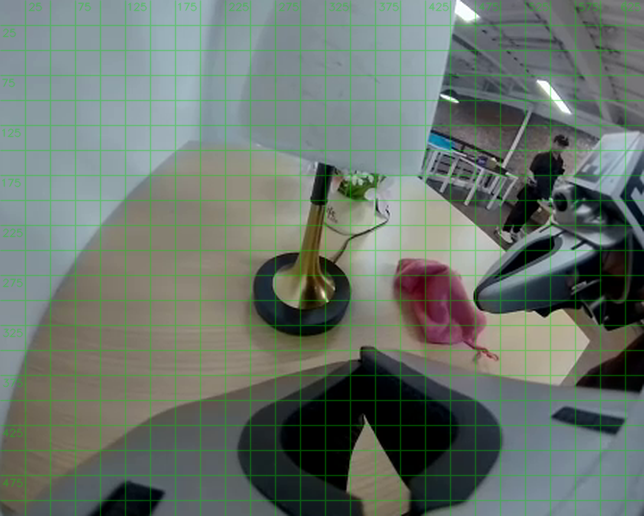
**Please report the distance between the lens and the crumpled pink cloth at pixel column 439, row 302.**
As far as I can tell, the crumpled pink cloth at pixel column 439, row 302 is 28.0 cm from the camera.

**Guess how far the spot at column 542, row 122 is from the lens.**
Along the camera's viewing axis, the spot at column 542, row 122 is 283.1 cm out.

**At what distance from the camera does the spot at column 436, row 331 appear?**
The camera's distance to the spot at column 436, row 331 comes out to 27.0 cm.

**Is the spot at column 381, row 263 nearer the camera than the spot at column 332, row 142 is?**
no

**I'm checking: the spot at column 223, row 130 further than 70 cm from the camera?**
yes

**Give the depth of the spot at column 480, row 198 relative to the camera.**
From the viewpoint of this photo, the spot at column 480, row 198 is 369.5 cm away.

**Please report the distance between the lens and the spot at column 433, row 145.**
The spot at column 433, row 145 has a depth from the camera of 300.6 cm.

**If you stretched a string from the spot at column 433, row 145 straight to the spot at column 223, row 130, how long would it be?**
The straight-line distance between the spot at column 433, row 145 and the spot at column 223, row 130 is 332.0 cm.

